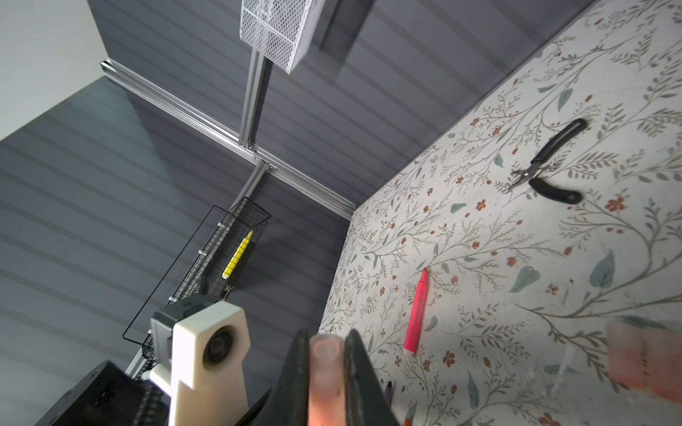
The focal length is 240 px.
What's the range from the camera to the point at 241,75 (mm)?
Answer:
658 millimeters.
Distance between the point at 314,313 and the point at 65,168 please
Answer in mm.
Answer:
780 millimeters.
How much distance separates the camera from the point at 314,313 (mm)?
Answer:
742 millimeters.
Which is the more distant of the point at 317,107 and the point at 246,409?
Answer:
The point at 317,107.
